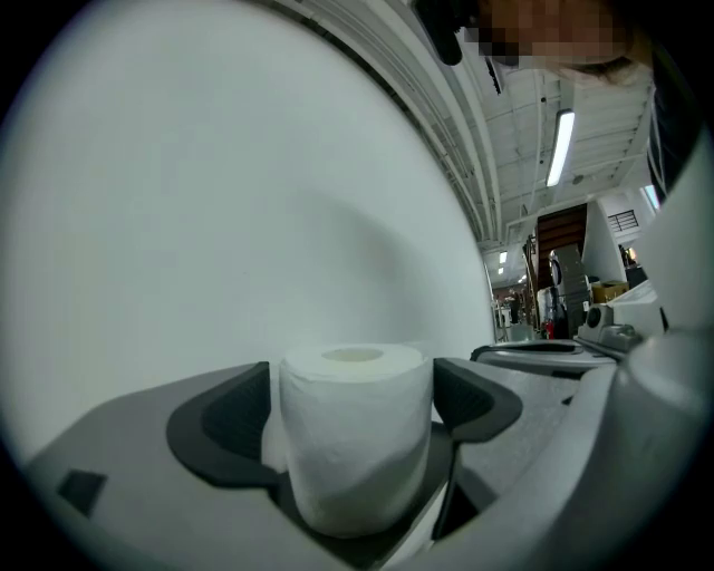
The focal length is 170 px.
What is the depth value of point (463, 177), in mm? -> Looking through the camera, point (463, 177) is about 1385 millimetres away.
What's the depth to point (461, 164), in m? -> Relative to the camera, point (461, 164) sits at a depth of 1.227 metres.
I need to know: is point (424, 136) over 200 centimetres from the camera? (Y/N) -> N
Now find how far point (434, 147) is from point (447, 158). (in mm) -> The estimated distance from point (434, 147) to point (447, 158) is 178 millimetres.
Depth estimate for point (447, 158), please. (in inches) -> Along the camera's viewing axis, point (447, 158) is 46.6 inches out.
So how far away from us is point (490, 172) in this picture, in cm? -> Seen from the camera, point (490, 172) lies at a depth of 150.8 centimetres.
